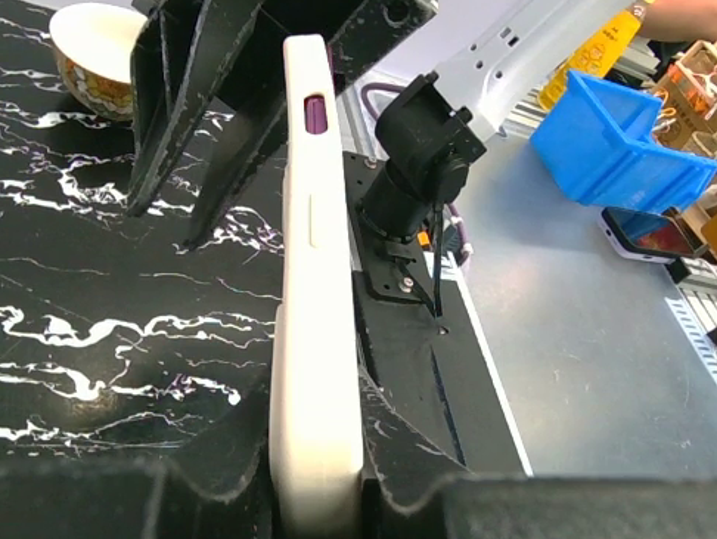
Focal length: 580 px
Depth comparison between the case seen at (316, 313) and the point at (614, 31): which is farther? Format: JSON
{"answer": "point at (614, 31)"}
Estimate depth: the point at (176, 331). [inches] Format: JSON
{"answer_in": 16.3}
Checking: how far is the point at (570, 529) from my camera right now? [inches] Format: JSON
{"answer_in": 1.3}
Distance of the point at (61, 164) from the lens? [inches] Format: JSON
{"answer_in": 18.4}
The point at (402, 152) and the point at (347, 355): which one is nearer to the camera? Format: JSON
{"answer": "point at (347, 355)"}
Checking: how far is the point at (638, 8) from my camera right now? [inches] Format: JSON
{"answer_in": 35.7}
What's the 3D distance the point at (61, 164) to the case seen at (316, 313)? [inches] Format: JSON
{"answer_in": 17.9}
